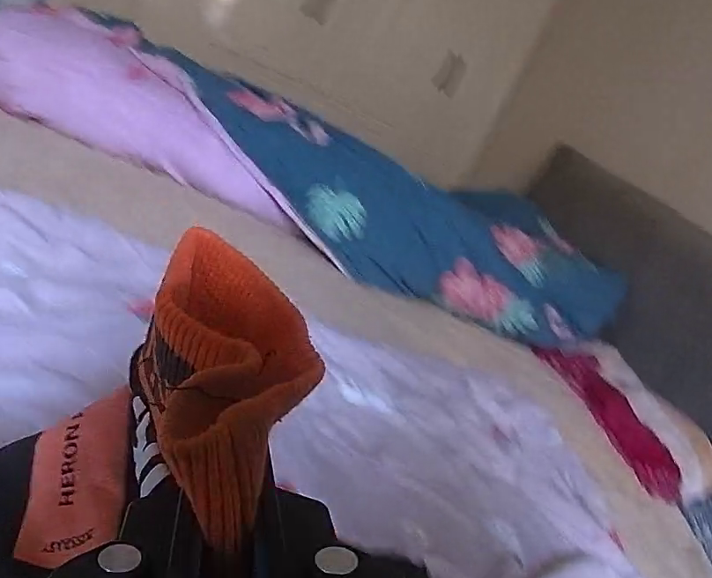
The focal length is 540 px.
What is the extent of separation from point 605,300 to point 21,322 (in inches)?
62.07

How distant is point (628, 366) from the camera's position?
142.5 centimetres

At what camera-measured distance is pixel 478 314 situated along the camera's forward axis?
1.263 m

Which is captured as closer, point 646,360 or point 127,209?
point 127,209

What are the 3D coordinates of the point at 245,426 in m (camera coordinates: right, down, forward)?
(-0.019, 0.024, 0.092)

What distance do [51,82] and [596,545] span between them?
4.179 ft

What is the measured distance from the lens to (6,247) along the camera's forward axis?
0.492 meters

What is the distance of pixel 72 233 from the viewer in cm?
57.2

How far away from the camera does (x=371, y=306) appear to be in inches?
40.47

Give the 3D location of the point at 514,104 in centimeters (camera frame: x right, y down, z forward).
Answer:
(94.6, -104.3, 291.2)

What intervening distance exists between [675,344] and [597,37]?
1.771 meters

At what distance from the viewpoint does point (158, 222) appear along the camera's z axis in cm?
83.4

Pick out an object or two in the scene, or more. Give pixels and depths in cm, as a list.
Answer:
- blue floral duvet (410, 220): 114.4 cm

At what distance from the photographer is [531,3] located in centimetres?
269.6

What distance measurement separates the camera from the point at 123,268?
1.968 ft

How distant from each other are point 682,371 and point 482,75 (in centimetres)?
200.8

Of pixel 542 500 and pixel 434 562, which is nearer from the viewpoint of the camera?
pixel 434 562

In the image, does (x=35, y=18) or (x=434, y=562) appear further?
(x=35, y=18)
